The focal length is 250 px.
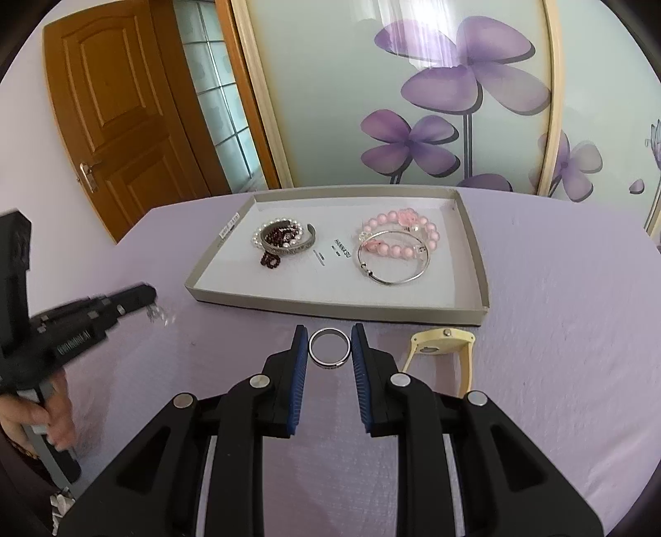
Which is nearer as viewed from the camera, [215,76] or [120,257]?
[120,257]

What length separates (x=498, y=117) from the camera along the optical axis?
47.3 cm

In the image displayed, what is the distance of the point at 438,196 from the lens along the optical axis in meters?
0.305

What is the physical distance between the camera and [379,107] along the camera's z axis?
0.558 metres

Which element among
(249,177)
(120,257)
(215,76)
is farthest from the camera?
(249,177)

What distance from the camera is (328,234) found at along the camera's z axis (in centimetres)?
30.6

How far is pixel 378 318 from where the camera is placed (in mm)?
202

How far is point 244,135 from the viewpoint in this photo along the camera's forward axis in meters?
2.188

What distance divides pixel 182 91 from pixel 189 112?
0.174 meters

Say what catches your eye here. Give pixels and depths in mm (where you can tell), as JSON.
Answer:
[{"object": "tablecloth", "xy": [557, 330]}, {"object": "tray", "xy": [330, 308], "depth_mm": 204}, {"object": "cream-yellow watch", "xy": [444, 345], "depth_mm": 159}]

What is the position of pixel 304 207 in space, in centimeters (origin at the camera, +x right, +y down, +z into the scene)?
(-3.6, -8.6, 35.4)

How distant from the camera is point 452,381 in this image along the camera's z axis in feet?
0.526

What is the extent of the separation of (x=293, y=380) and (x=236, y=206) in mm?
394

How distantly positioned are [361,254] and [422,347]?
0.433 feet

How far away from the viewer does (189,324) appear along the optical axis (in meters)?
0.244

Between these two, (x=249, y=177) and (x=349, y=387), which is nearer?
(x=349, y=387)

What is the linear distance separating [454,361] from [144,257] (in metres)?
0.484

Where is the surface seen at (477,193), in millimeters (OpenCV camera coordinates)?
(223, -114, 328)
